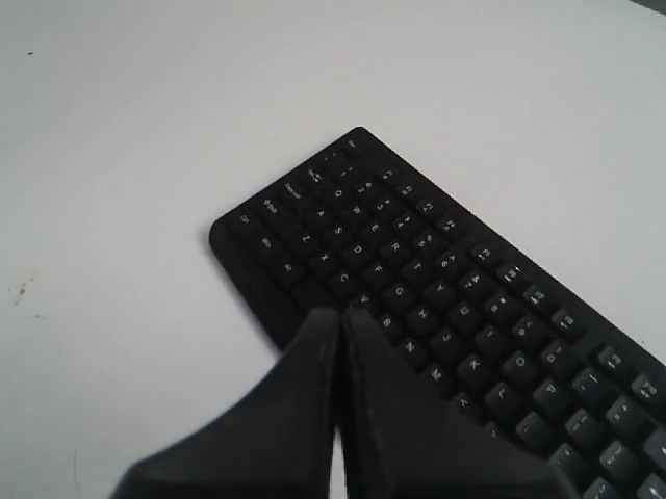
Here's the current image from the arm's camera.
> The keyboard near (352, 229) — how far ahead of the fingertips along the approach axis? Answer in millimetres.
208 millimetres
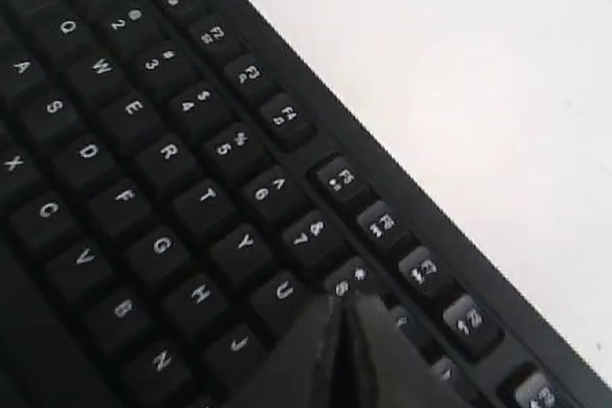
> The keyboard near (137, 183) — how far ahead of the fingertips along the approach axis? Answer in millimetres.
89 millimetres
